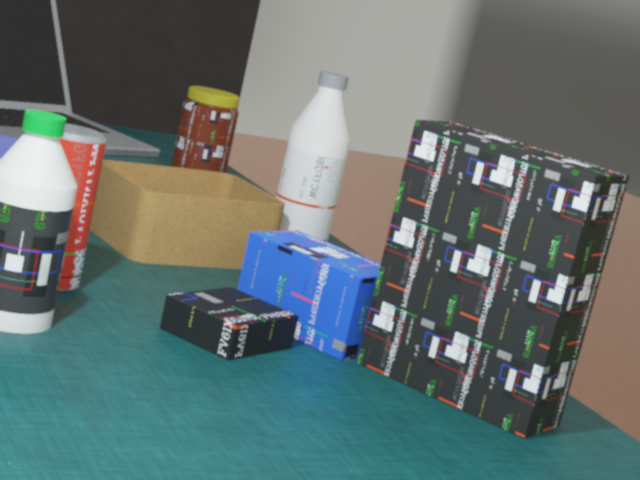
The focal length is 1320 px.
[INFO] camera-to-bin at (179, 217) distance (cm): 125.0
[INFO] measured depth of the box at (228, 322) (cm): 101.9
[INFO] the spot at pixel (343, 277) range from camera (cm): 108.1
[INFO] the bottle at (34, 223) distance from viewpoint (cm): 95.6
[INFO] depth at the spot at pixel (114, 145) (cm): 173.5
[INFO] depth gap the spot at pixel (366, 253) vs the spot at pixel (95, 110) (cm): 174.8
